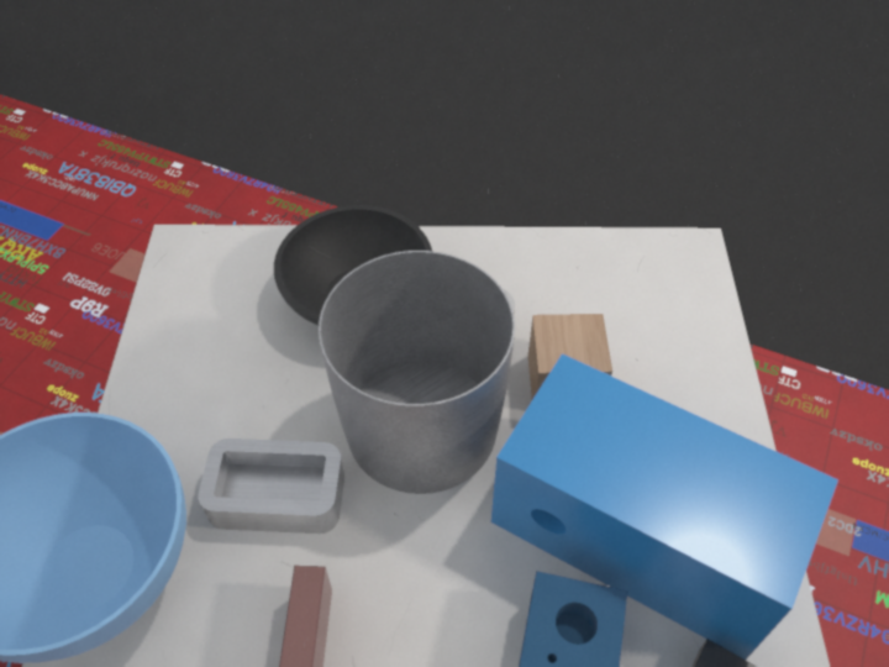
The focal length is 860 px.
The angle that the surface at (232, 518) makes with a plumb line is 1 degree.
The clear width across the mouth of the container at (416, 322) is 0.10 m.
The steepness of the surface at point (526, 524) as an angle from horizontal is 90 degrees.
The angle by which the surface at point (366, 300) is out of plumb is 2 degrees.
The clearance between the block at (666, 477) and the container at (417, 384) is 0.02 m.
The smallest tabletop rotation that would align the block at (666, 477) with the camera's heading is 59 degrees.
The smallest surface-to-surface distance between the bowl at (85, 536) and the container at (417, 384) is 0.09 m.
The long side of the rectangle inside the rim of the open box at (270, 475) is 0.06 m.
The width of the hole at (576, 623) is 0.02 m.
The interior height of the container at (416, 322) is 0.11 m.
